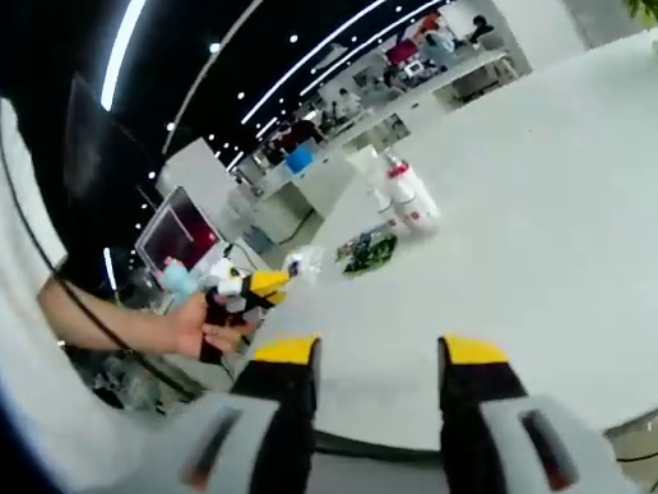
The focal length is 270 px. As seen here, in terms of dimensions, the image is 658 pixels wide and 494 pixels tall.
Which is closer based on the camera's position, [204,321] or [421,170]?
[204,321]

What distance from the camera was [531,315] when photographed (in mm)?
210

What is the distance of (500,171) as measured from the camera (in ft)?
1.384

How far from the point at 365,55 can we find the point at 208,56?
3349mm

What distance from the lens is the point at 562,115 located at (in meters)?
0.370

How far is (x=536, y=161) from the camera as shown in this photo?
357 mm

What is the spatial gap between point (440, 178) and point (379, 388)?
49.2 centimetres

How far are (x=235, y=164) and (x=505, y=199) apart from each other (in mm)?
5518

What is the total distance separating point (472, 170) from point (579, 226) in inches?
12.46

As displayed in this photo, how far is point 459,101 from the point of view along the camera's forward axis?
258.5 cm

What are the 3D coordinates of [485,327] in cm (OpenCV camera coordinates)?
(16.5, 9.3, 24.6)

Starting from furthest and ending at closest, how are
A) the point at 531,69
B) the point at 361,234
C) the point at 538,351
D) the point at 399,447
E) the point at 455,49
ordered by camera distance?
the point at 455,49
the point at 531,69
the point at 361,234
the point at 399,447
the point at 538,351

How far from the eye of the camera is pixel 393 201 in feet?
1.458

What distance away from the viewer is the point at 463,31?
11.185ft

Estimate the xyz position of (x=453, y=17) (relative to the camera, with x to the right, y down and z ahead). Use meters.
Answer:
(2.254, -4.540, 3.368)

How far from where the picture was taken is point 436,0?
314.3 cm

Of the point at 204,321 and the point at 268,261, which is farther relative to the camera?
the point at 268,261

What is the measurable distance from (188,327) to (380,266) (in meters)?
0.343

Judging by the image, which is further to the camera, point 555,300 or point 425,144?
point 425,144

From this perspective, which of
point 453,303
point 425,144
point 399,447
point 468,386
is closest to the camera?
point 468,386

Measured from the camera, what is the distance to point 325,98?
5.149m

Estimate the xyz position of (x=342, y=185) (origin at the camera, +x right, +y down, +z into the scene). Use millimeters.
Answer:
(149, -707, 3034)

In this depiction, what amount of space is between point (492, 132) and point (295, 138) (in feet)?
15.239
